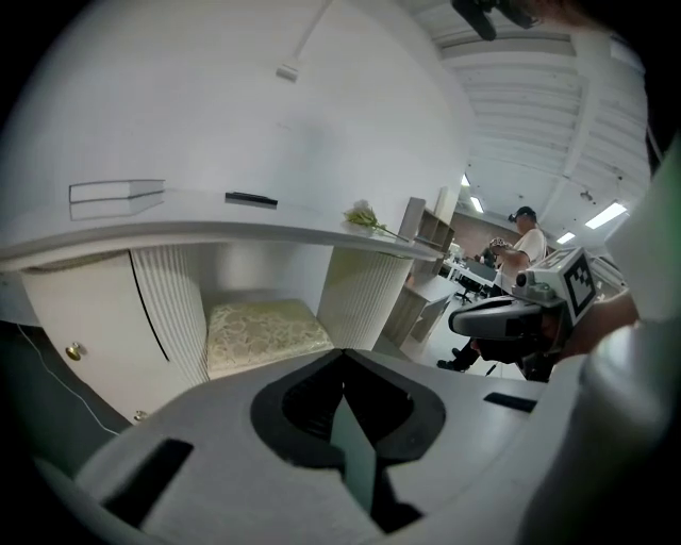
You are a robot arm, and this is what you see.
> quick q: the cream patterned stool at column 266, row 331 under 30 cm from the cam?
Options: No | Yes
No
